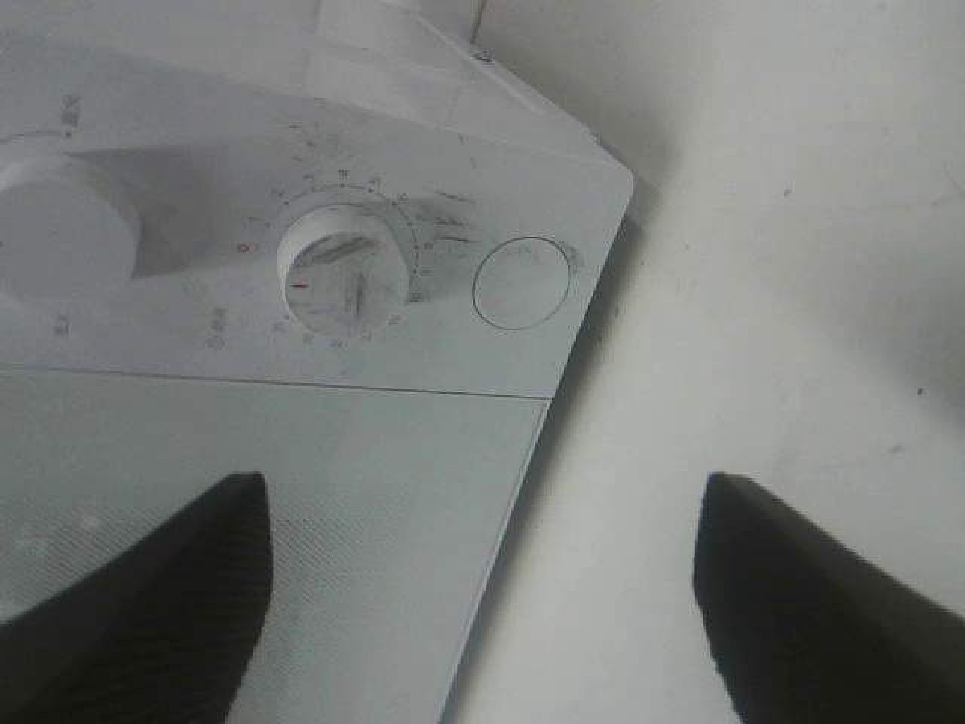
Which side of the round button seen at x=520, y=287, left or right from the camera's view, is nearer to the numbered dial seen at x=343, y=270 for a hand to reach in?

left

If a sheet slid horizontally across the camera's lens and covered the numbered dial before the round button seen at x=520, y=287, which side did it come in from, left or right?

left

